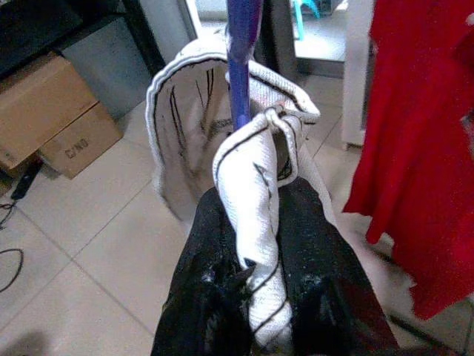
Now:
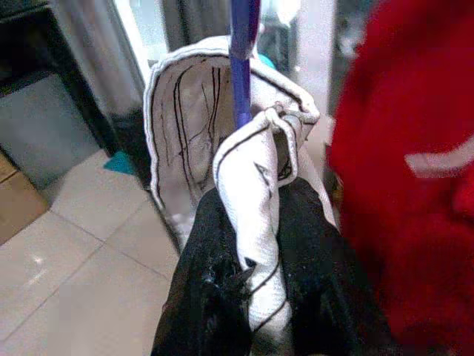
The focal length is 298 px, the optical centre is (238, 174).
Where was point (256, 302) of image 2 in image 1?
moved
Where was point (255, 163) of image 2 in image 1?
moved
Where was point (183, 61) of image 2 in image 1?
on the gripper
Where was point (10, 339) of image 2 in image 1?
[112, 219]
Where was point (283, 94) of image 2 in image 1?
on the gripper
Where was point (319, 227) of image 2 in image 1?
on the gripper
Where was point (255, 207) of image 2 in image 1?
moved
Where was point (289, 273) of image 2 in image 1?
on the gripper
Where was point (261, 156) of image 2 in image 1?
moved
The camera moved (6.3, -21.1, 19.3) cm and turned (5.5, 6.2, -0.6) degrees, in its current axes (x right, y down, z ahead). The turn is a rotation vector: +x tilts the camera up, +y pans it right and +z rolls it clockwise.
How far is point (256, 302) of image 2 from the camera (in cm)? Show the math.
Match in image 1: it moved, so can't triangulate
Estimated depth ~ 6.0 cm
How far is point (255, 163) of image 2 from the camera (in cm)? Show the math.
Match in image 1: it moved, so can't triangulate
Estimated depth ~ 6.2 cm
